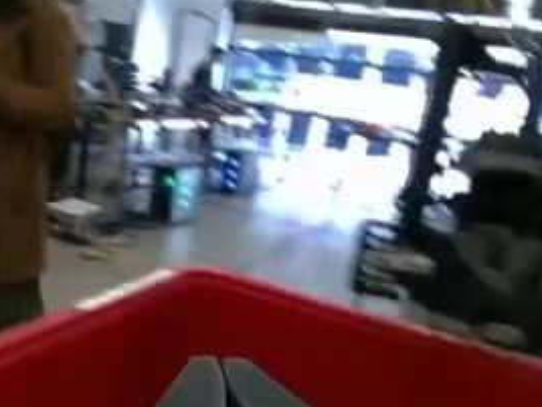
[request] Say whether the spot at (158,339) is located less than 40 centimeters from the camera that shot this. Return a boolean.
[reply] false
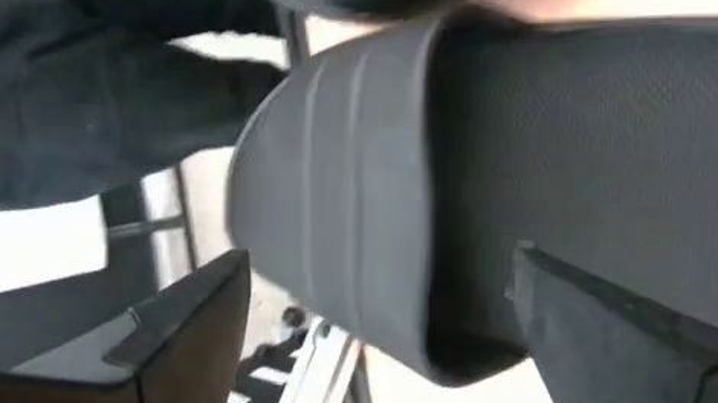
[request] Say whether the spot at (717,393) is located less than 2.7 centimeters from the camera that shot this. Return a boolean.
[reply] false
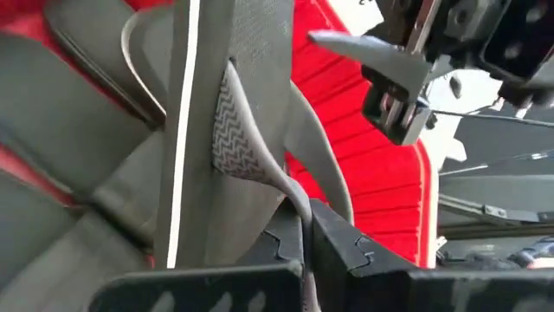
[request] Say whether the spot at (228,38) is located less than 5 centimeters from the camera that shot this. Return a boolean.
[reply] false
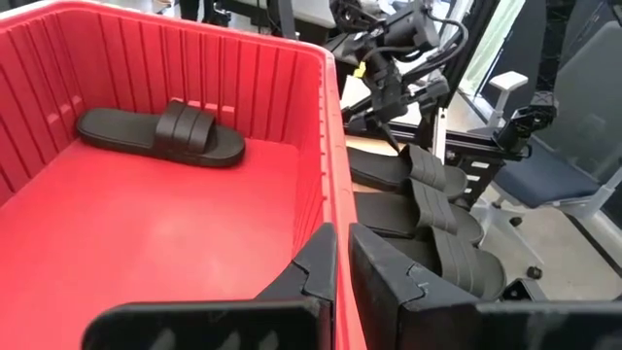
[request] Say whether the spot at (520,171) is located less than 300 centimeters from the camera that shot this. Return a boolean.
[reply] true
